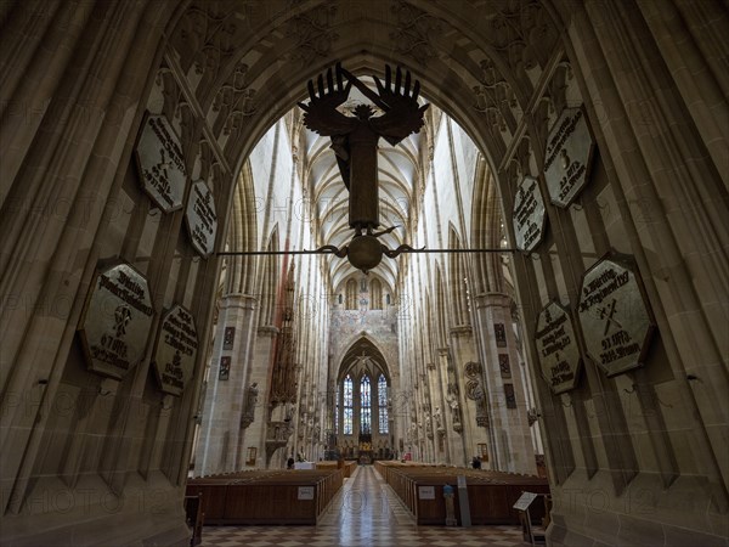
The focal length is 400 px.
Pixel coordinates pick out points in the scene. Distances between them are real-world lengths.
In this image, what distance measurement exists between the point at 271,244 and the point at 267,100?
9.33 m

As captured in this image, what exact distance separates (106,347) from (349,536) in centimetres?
473

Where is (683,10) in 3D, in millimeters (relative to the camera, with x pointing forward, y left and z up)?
(3236, -2573, 2122)

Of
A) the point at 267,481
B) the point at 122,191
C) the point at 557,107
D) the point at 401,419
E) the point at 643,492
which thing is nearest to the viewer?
the point at 643,492

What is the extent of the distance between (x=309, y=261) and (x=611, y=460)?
967 inches

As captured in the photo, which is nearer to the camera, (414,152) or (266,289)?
(266,289)

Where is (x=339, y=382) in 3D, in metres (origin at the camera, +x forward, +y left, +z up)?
(47.00, 2.92, -12.74)

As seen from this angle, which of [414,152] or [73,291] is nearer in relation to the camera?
[73,291]

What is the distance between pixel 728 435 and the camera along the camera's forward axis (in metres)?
2.44

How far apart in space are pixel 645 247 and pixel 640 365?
0.92 meters

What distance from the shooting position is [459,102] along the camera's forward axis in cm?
675

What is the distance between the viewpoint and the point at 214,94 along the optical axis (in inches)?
218

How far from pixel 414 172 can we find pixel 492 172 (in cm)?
1932

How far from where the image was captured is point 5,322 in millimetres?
2580

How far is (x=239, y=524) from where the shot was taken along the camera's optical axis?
7.21 meters

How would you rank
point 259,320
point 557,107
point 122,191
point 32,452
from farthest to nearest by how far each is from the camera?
point 259,320, point 557,107, point 122,191, point 32,452

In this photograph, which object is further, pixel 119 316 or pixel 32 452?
pixel 119 316

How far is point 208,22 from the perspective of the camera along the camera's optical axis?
5328 mm

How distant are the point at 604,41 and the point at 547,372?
339cm

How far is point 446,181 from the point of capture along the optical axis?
17.2 m

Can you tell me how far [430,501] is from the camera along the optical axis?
728 cm

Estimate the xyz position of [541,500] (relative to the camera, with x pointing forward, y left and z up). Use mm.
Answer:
(7008, -3088, -3958)

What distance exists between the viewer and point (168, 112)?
4645 millimetres
